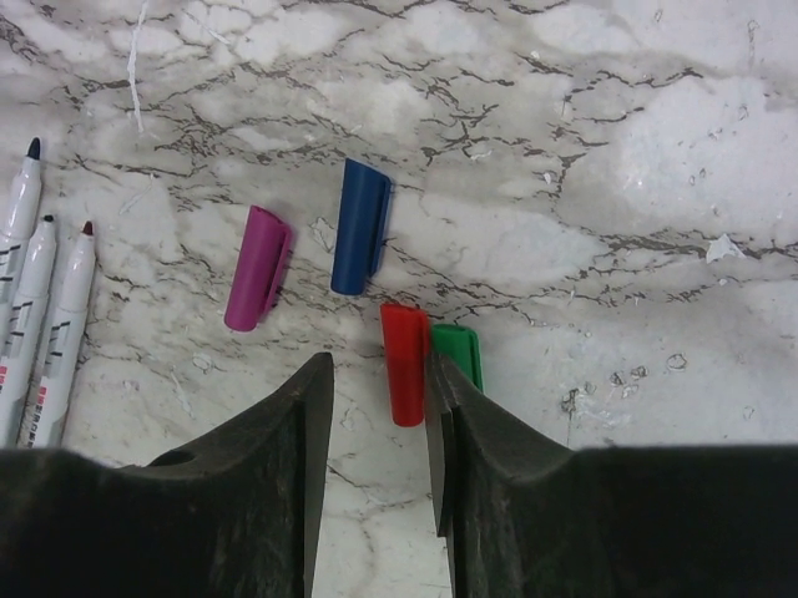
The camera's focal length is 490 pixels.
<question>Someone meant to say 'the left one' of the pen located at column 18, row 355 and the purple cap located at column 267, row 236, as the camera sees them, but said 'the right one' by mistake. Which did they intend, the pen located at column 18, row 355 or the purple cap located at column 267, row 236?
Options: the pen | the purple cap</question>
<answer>the pen</answer>
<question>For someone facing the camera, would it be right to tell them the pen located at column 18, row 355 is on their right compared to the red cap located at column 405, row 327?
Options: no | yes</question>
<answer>yes</answer>
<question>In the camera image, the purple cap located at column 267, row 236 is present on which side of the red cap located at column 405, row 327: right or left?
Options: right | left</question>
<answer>left</answer>
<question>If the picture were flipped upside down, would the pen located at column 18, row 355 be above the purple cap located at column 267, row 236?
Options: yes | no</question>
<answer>yes</answer>
